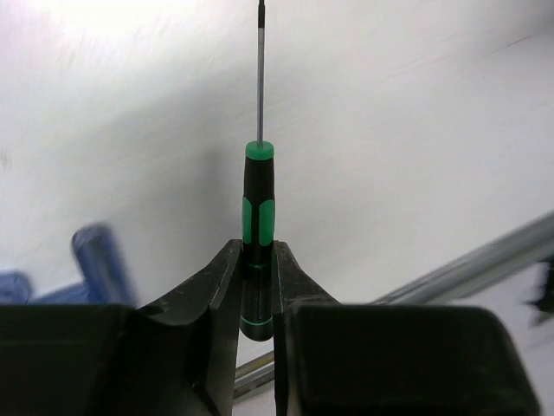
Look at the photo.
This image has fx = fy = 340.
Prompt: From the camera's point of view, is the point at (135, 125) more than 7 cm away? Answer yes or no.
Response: Yes

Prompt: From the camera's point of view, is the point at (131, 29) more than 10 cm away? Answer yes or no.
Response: Yes

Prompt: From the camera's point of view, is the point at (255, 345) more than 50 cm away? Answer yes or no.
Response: No

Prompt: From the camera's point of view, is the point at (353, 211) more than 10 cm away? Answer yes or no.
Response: Yes

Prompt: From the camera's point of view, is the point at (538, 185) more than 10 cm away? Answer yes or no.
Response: Yes

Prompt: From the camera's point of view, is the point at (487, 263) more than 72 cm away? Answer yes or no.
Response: No

